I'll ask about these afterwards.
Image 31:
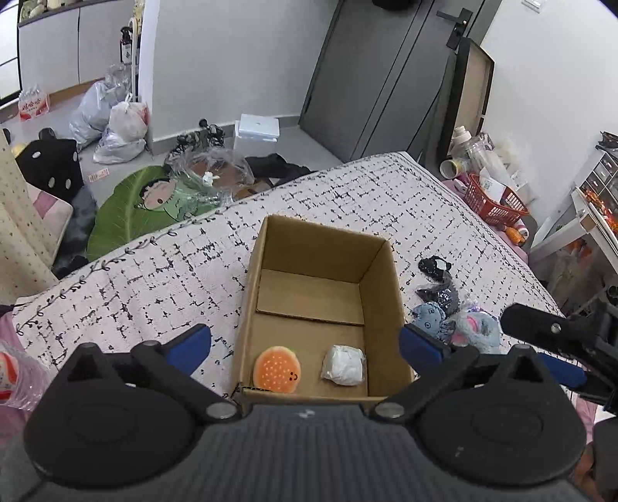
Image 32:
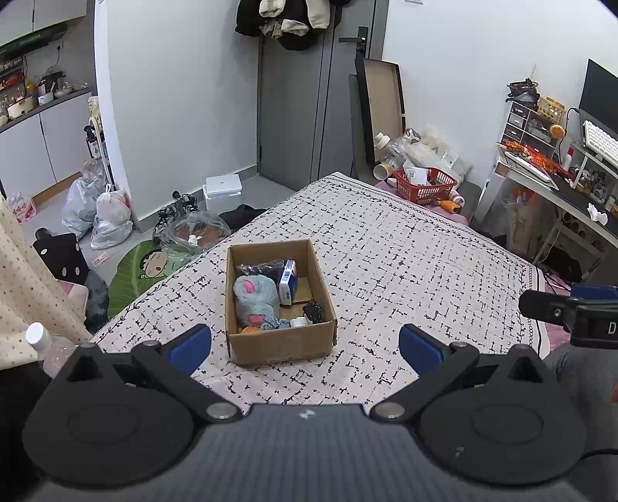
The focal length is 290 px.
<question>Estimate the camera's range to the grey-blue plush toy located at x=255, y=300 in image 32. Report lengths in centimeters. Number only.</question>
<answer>43.8</answer>
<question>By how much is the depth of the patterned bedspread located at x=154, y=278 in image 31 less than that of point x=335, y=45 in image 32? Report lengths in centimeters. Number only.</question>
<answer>78.7</answer>
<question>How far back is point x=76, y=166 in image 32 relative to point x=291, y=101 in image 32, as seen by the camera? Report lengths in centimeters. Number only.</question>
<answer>23.8</answer>
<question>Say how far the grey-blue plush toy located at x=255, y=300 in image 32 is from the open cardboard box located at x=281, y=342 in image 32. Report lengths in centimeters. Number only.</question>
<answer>8.7</answer>
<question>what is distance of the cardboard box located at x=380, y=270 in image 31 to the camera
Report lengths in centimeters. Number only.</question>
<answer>33.6</answer>
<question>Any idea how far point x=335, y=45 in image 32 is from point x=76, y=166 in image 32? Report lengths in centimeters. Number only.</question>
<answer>209.7</answer>
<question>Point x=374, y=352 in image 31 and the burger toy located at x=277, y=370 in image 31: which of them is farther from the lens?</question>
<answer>point x=374, y=352 in image 31</answer>
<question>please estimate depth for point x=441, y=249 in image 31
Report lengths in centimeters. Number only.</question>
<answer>50.2</answer>
